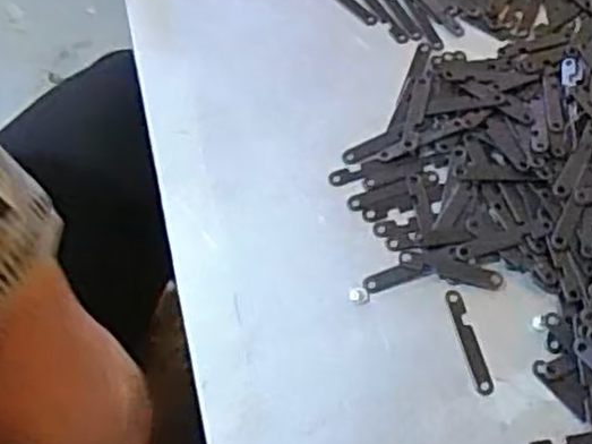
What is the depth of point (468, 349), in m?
0.374
